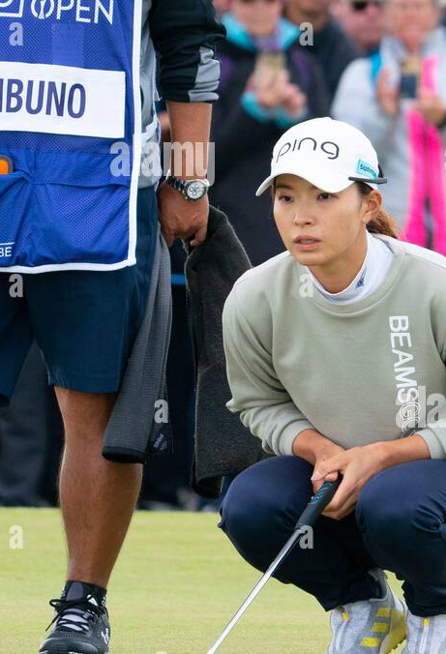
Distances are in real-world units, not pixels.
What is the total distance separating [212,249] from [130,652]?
1084 millimetres

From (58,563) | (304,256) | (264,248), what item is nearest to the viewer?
(304,256)

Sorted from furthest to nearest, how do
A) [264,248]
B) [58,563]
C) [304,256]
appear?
[264,248], [58,563], [304,256]

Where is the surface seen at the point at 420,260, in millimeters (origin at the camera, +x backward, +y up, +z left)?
(-6297, 159, -474)

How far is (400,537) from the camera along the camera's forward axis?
611 centimetres

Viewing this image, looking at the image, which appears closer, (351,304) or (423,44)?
(351,304)

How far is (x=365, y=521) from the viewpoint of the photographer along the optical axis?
6186mm

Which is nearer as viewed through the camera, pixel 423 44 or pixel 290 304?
pixel 290 304

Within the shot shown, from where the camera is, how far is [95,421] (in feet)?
21.9

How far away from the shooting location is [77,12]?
6386 millimetres

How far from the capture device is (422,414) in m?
6.34

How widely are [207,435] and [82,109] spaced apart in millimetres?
978

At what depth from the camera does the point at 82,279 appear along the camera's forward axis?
652cm

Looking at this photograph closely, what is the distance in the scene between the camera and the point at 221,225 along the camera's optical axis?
6.91m

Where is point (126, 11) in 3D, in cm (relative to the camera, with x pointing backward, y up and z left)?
(-644, 78, 24)

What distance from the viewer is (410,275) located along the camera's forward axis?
627 cm

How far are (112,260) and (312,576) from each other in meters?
0.92

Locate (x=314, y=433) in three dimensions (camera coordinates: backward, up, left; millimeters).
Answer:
(-6412, -261, -224)

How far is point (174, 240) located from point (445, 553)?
1192mm

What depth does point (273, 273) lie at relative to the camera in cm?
640

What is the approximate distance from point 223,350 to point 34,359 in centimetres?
494

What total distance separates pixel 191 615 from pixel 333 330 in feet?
5.70

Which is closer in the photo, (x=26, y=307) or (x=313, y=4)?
(x=26, y=307)
